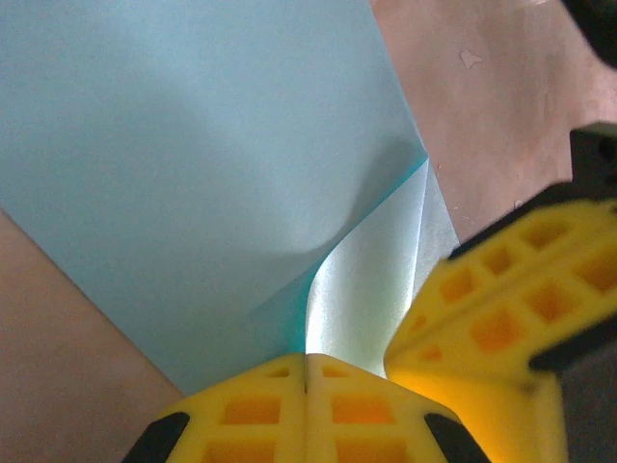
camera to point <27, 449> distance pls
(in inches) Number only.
2.4

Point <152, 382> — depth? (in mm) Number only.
73

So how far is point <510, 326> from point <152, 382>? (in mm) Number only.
75

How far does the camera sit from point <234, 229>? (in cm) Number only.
8.2

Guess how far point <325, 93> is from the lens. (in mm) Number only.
96

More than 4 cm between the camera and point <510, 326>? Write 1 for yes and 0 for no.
1

